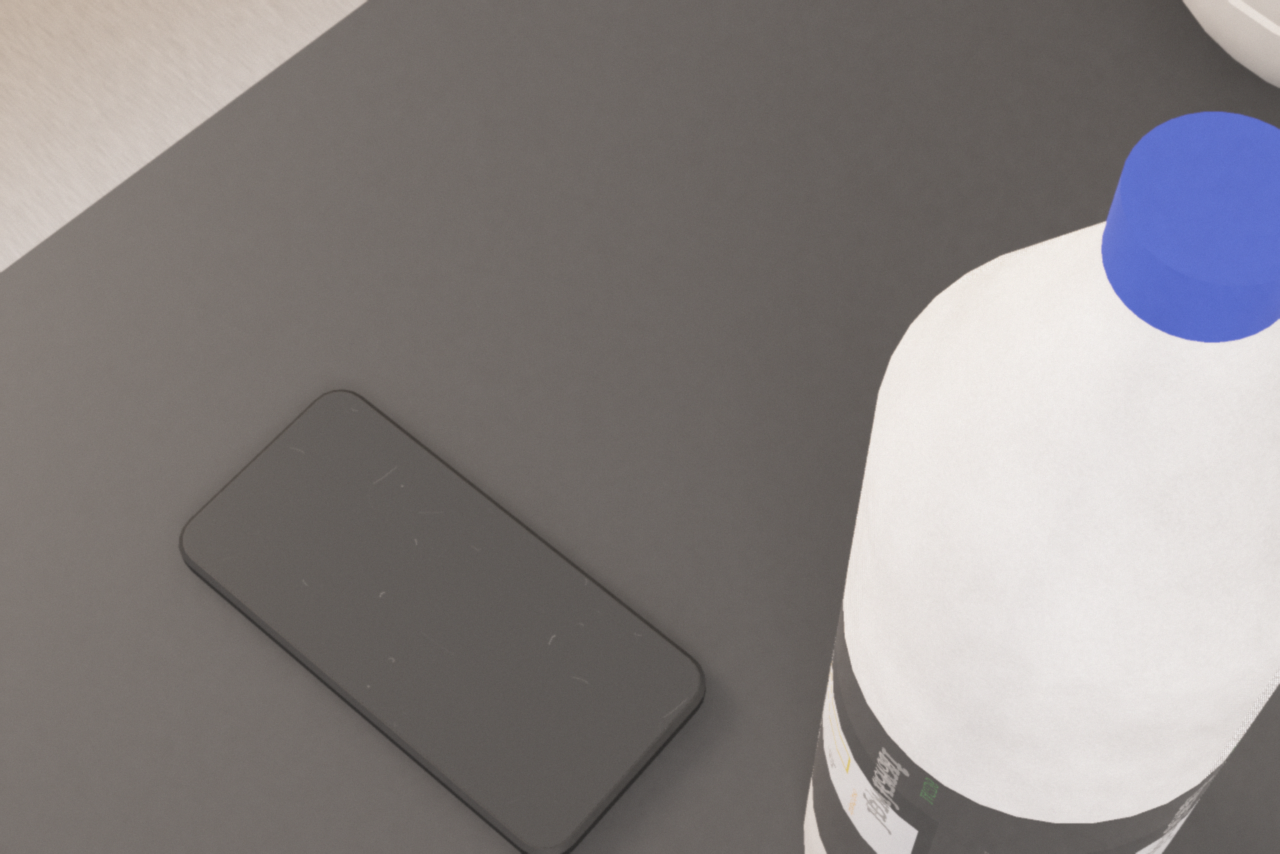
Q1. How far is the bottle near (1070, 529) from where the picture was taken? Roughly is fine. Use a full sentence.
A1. From the lens, the bottle near (1070, 529) is about 34 cm away.

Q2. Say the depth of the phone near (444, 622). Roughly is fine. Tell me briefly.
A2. The phone near (444, 622) is at a depth of 61 cm.

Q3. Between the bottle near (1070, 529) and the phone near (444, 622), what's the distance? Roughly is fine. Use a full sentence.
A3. The direct distance between the bottle near (1070, 529) and the phone near (444, 622) works out to 29 cm.

